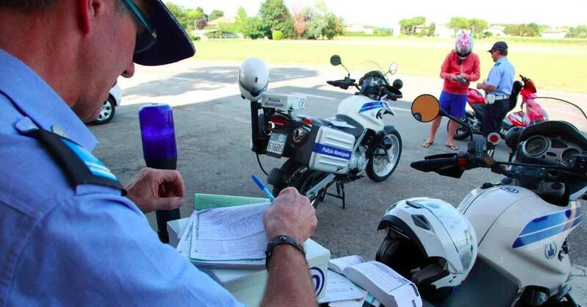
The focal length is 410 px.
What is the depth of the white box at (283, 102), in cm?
366.2
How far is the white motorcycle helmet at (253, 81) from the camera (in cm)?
358.2
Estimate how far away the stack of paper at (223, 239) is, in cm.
122.5
